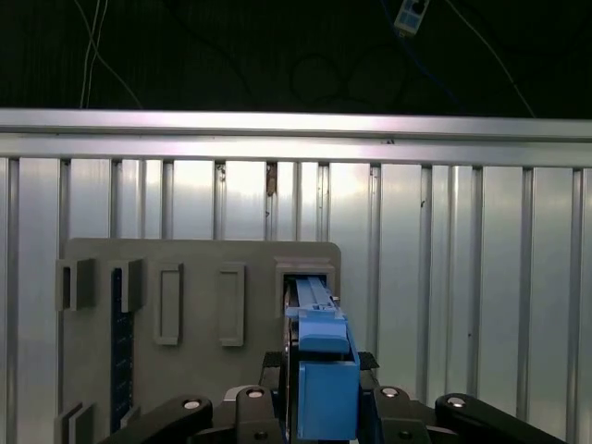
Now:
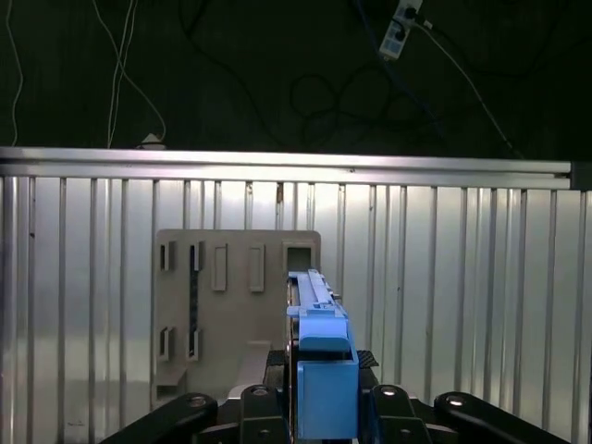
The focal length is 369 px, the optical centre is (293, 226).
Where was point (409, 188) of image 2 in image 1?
[486, 170]
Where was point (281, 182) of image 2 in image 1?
[274, 162]
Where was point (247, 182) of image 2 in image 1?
[217, 162]
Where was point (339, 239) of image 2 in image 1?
[370, 256]
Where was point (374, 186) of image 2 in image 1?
[428, 167]
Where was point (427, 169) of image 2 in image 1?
[516, 139]
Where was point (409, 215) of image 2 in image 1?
[487, 216]
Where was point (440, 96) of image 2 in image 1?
[465, 78]
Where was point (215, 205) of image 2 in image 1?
[165, 201]
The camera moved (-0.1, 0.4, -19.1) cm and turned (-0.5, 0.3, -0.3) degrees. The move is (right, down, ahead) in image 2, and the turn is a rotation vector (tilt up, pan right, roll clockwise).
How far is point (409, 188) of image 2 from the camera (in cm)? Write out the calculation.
In image 1: (486, 170)
Lens distortion: small
With the camera's turn undone = (486, 170) rotated by (0.5, -0.3, 0.3) degrees = (484, 168)
Parallax in x = 484 - 409 = 75 px
Pixels from centre = 484 - 293 = 191 px
Depth = (focal length * move right - pixels from centre * move ahead) / parallax = (369 * (-0.1) - 191 * (-19.1)) / 75 = (-36.9 - (-3648.1)) / 75 = 3611.2 / 75 = 48.1 cm
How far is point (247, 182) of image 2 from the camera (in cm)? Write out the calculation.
In image 1: (217, 162)
Lens distortion: small
With the camera's turn undone = (217, 162) rotated by (0.5, -0.3, 0.3) degrees = (215, 158)
Parallax in x = 215 - 247 = -32 px
Pixels from centre = 215 - 293 = -78 px
Depth = (focal length * move right - pixels from centre * move ahead) / parallax = (369 * (-0.1) - (-78) * (-19.1)) / (-32) = (-36.9 - 1489.8) / (-32) = -1526.7 / (-32) = 47.7 cm
